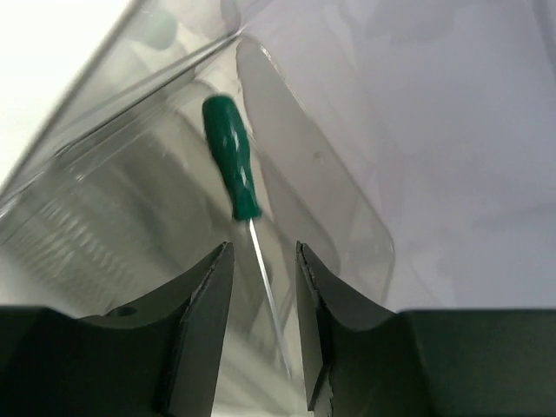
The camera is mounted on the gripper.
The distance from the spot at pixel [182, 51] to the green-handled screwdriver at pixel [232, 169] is 26.1 cm.
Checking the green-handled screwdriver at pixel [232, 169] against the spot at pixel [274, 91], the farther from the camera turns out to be the spot at pixel [274, 91].
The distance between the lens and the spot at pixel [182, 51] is 42.4 cm.
